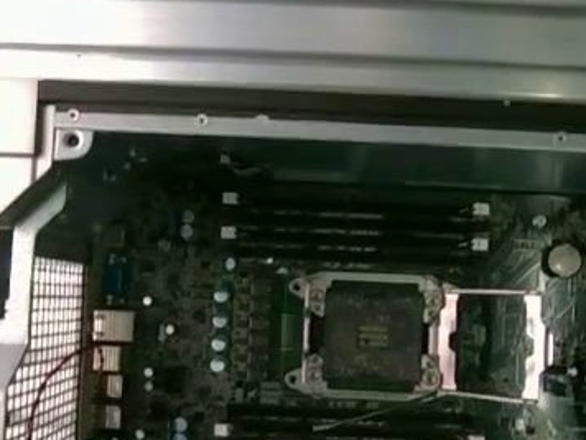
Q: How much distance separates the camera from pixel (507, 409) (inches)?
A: 14.9 inches
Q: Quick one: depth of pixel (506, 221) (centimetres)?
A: 39.3 centimetres
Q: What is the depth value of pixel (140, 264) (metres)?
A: 0.399 metres
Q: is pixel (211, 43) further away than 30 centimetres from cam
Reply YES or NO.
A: YES
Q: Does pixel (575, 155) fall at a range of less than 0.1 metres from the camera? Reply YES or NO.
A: NO
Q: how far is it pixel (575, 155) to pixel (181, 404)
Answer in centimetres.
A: 26.0 centimetres
